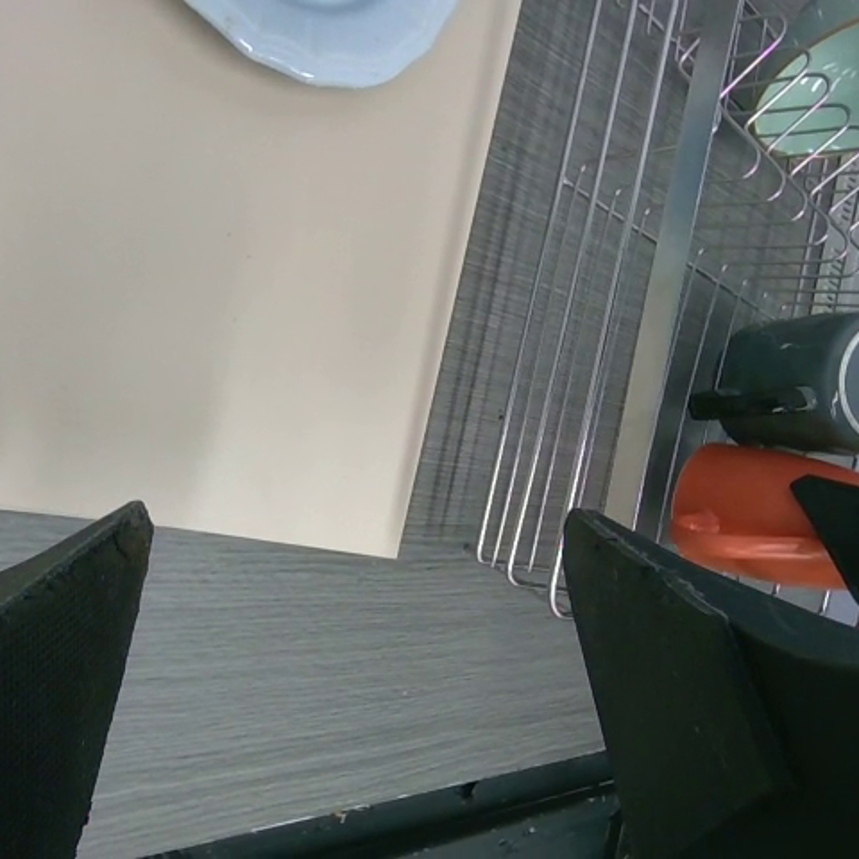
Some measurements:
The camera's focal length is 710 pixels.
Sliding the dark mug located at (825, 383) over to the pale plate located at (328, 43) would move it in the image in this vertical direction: up.
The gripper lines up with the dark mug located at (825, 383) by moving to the right.
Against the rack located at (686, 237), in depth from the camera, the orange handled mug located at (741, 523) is farther.
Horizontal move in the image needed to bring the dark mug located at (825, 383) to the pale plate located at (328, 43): left.
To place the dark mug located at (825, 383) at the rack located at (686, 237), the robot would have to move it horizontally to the left in the image.
